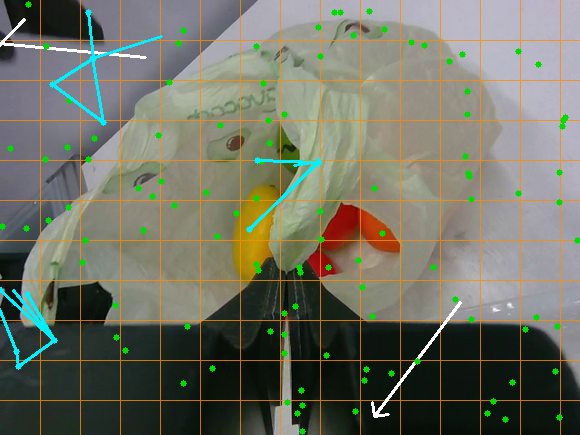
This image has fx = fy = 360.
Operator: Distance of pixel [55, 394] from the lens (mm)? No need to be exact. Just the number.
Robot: 30
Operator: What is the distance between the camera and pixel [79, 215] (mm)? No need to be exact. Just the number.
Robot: 265
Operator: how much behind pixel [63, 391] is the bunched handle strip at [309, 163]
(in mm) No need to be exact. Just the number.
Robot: 91
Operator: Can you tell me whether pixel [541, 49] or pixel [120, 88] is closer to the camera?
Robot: pixel [541, 49]
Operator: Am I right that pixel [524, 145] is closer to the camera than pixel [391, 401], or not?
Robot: no
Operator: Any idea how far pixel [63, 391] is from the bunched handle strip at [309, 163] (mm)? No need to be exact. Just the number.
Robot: 100
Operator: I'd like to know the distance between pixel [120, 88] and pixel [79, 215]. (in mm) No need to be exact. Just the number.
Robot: 436
